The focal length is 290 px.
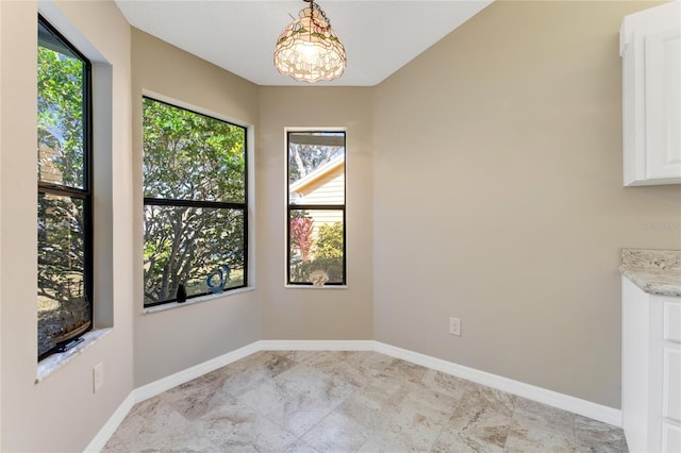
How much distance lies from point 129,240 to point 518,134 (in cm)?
274

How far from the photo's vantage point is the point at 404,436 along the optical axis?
1638 millimetres

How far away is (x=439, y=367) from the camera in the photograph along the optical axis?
2355 millimetres

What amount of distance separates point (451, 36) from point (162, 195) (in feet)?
8.44

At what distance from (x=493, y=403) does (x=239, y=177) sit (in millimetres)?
2681

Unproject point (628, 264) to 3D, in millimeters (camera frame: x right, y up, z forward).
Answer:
(1665, -218, 1673)

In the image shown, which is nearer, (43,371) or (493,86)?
(43,371)

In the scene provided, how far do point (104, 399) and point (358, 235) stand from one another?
2.10 meters

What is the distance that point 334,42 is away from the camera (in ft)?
4.88

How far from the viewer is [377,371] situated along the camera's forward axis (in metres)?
2.36

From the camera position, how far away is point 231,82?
2.54 metres

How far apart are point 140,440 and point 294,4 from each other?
2.75m

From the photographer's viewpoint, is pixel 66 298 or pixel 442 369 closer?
pixel 66 298

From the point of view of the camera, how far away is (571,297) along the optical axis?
1.84 meters

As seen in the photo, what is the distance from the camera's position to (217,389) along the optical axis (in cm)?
211

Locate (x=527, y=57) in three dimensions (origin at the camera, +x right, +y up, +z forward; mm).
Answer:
(1265, 1142, 1959)

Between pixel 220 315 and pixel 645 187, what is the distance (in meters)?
3.04

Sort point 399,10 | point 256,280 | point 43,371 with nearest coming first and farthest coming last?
point 43,371, point 399,10, point 256,280

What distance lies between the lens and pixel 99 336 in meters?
1.61

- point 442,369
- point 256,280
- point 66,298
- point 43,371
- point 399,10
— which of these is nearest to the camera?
point 43,371

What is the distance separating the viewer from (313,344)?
9.08 feet

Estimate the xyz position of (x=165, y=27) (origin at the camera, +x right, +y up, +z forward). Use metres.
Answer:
(-1.20, 1.36, 1.98)

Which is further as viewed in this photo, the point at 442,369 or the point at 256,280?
the point at 256,280
